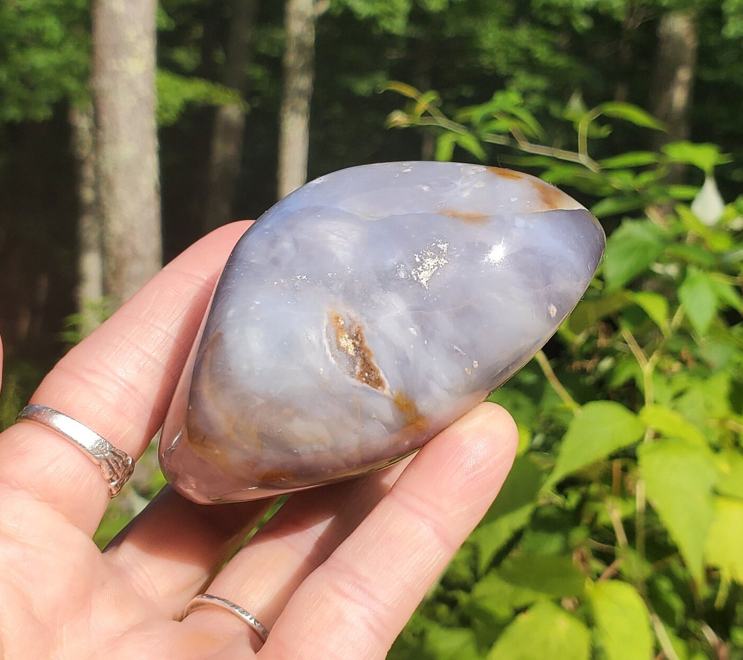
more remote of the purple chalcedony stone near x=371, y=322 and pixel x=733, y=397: pixel x=733, y=397
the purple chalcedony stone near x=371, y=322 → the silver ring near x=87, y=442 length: 5.5 centimeters
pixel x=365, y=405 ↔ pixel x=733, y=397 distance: 6.6 centimeters
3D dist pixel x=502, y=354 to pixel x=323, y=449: 3.0 centimeters
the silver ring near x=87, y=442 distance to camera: 15.4 centimeters
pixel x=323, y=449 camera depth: 13.5 centimeters
